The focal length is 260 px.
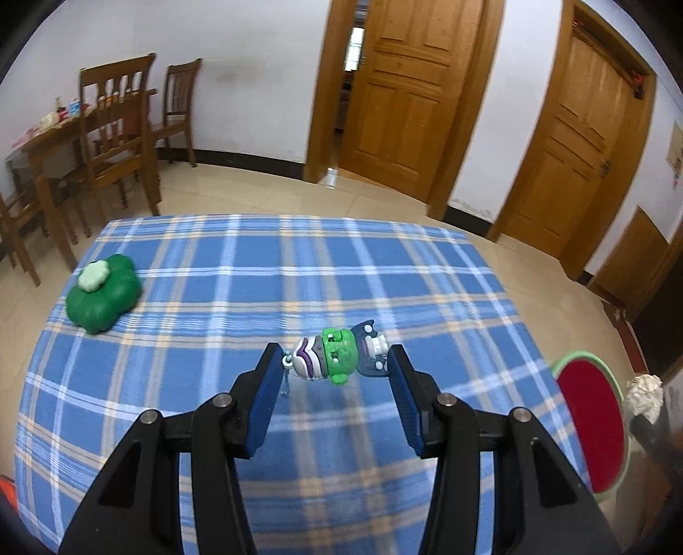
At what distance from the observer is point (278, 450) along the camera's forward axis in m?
0.143

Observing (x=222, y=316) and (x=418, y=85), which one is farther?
(x=418, y=85)

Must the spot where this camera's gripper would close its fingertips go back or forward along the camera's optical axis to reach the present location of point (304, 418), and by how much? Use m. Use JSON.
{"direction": "forward", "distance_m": 0.033}

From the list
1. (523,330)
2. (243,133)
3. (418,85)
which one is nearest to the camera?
(523,330)

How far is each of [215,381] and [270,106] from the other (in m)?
1.800

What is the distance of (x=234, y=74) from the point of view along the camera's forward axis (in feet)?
4.160

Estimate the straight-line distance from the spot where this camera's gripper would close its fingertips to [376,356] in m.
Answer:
0.022

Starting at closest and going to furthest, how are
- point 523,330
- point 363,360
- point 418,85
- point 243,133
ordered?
point 363,360, point 523,330, point 418,85, point 243,133

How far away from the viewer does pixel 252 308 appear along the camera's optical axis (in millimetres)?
224

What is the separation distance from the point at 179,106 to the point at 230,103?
1.536 ft

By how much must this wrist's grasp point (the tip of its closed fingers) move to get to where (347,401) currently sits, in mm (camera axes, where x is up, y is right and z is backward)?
(-52, 7, -46)

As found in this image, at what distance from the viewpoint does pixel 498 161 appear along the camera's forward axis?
125.5 cm

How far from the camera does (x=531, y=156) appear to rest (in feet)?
3.798

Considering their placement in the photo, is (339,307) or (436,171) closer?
(339,307)

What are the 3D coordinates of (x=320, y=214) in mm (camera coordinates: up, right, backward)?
(385, -102, -1444)

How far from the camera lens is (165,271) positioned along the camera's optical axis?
236mm

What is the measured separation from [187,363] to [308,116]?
5.522ft

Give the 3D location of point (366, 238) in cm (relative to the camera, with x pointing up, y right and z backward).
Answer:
(5.6, 3.5, -32.8)

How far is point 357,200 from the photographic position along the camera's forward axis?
1.632m

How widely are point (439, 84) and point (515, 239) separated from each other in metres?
1.292

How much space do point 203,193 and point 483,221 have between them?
185.1 cm

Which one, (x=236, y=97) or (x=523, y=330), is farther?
(x=236, y=97)

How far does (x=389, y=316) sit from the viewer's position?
0.242 meters

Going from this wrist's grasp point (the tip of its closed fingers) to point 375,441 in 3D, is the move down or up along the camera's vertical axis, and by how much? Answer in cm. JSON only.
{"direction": "down", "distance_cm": 7.5}

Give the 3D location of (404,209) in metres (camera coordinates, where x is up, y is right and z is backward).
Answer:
(0.480, 0.433, -1.655)

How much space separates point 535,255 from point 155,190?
267.0 cm

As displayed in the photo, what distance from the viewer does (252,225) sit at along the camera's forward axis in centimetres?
31.3
